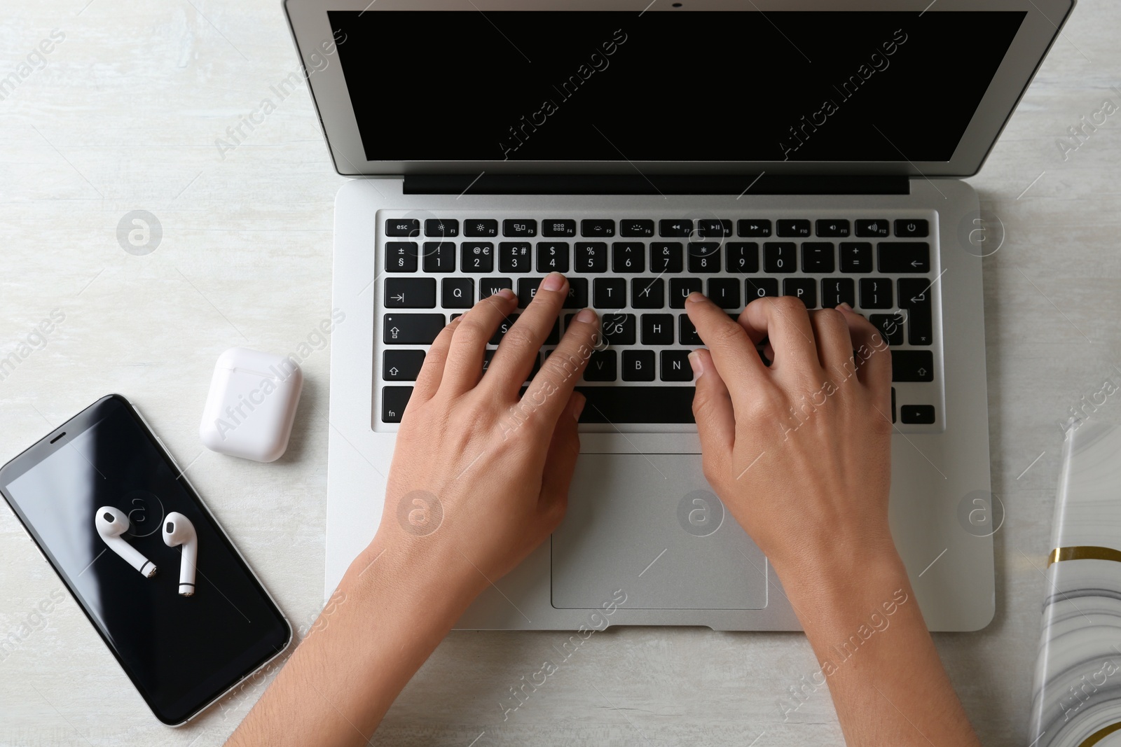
- the black keyboard key at <637, 405> distance from viewpoint (mm): 443
- true width of the white earbud at <190, 548> (mm): 16
- the black laptop screen at <670, 83> estimated length (mm): 279
- real length of the laptop keyboard (mm): 273
- grip width for the white charging case (mm): 44
